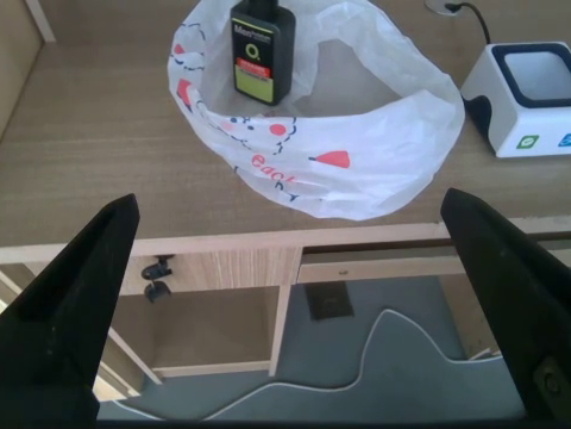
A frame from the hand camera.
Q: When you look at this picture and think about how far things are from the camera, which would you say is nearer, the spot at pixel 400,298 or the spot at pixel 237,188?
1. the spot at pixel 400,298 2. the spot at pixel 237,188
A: 2.
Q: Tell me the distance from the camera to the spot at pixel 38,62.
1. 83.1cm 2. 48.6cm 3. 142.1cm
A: 2.
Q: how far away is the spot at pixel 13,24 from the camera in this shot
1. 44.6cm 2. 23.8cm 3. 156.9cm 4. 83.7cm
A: 1.
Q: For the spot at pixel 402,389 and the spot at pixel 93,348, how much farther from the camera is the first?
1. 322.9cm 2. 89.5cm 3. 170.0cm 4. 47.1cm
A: 2.
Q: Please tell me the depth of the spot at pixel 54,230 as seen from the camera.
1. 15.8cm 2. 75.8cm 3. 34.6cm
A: 3.
